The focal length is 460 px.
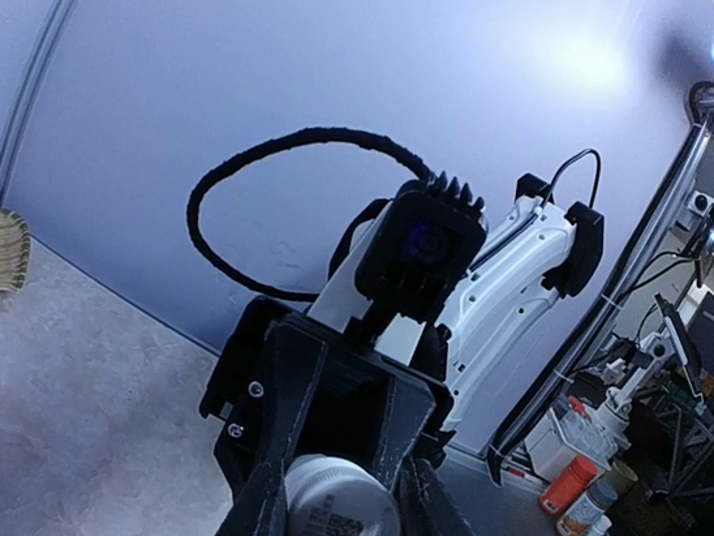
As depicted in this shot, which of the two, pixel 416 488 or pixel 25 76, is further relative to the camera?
pixel 25 76

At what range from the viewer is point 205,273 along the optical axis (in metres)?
0.700

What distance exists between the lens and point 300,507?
0.285ft

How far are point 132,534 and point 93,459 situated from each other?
0.086 meters

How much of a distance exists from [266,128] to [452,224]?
54.1cm

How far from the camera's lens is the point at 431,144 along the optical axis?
637 mm

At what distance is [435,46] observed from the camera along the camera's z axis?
1.961ft

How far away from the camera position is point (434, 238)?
161 mm

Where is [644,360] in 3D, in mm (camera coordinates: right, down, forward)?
(548, 179, 750)

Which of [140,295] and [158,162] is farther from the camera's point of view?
[140,295]

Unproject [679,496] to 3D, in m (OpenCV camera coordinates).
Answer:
(2.413, 1.707, 2.556)

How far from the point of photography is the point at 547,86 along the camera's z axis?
606mm

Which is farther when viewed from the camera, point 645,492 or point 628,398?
point 645,492

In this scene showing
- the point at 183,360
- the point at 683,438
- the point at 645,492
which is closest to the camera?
the point at 183,360

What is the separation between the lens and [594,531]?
2.019ft

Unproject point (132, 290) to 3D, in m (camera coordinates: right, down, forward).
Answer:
(-0.378, 0.040, 0.714)

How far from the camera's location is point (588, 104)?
610 mm

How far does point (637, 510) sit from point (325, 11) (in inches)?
135.32

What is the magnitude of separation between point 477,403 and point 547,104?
494 millimetres

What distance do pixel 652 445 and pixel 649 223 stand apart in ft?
11.702

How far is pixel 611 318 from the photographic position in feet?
2.212

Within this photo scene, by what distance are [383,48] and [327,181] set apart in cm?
21.0

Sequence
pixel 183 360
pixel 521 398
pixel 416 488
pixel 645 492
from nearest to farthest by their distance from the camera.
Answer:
pixel 416 488 → pixel 183 360 → pixel 521 398 → pixel 645 492
